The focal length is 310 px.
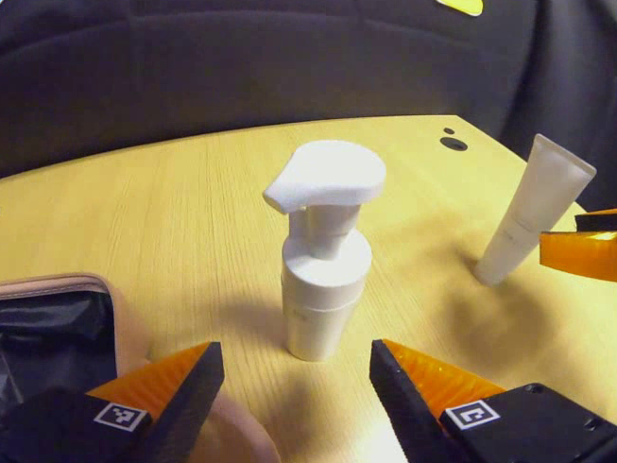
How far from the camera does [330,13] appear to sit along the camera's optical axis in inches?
13.06

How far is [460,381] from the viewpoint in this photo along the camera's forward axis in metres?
0.095

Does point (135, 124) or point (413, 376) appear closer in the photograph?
point (413, 376)

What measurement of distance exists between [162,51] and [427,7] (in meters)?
0.430

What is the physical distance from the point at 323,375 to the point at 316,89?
0.444 m

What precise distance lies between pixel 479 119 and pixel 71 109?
0.820m

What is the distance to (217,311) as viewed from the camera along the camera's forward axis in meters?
0.260

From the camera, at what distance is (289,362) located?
233mm

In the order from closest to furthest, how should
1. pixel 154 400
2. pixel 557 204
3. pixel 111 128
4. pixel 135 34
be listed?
1. pixel 154 400
2. pixel 557 204
3. pixel 135 34
4. pixel 111 128

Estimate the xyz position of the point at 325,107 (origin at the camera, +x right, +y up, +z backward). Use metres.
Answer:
(0.029, 0.235, -0.475)

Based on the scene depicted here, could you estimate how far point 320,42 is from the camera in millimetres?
371

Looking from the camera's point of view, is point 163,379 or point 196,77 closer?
point 163,379

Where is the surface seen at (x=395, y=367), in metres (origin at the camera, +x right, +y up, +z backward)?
(0.037, -0.067, -0.116)

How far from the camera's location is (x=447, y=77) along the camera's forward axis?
47.9 centimetres

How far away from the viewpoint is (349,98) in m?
0.472

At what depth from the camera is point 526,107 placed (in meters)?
0.599

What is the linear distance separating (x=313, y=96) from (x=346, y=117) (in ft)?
0.279

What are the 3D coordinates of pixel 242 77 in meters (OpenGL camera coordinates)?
(-0.096, 0.253, -0.385)

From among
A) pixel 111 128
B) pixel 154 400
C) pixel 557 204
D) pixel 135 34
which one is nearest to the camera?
pixel 154 400

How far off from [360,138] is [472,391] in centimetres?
46.4

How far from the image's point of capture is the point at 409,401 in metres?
0.088

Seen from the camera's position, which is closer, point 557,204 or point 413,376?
point 413,376

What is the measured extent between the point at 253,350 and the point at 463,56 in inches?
25.29
